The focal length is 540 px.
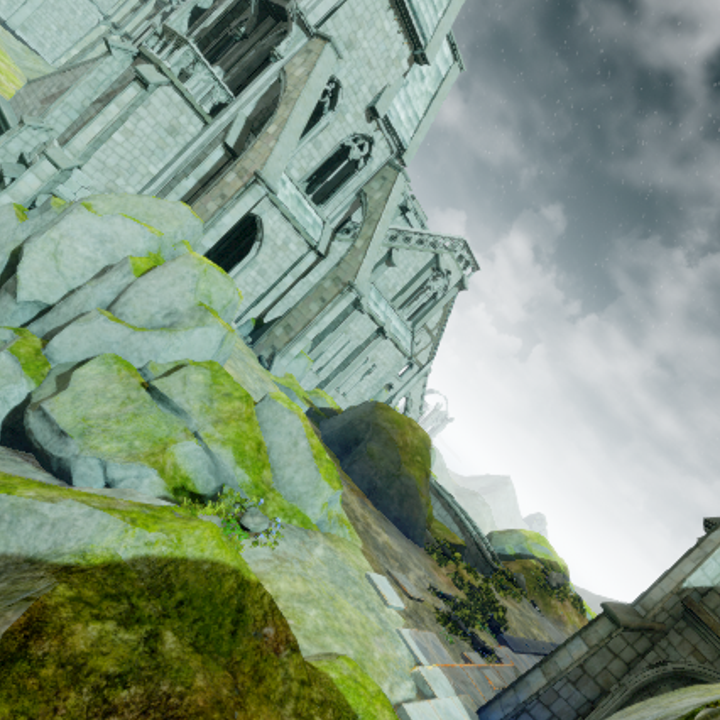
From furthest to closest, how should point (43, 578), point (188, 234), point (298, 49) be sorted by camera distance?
point (298, 49) → point (188, 234) → point (43, 578)

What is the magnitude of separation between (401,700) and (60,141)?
24117 mm

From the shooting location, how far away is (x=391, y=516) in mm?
21131

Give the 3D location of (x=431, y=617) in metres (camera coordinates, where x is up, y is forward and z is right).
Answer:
(-7.24, 14.49, 2.04)

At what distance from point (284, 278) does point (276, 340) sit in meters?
3.70

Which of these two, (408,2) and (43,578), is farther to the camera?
(408,2)

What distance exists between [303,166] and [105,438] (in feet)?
58.2

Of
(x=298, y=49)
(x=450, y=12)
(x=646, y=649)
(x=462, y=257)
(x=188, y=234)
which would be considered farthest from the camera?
(x=462, y=257)

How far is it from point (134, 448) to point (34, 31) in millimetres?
50178

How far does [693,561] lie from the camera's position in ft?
33.8

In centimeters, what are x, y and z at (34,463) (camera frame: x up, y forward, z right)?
(-271, 1449, -817)

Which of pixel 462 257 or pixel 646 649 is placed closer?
pixel 646 649

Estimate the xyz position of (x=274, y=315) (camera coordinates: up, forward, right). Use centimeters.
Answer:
(241, 3167, -467)

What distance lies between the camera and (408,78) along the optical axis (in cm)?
2788

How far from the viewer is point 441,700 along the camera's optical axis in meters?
9.96

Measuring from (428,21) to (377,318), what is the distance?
1559 cm

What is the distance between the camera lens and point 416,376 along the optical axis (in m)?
46.9

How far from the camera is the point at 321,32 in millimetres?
23251

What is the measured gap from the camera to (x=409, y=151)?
94.8 ft

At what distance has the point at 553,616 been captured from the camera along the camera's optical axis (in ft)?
109

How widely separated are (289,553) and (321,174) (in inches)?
954

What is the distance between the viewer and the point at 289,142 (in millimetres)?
21642

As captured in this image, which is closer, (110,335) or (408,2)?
(110,335)
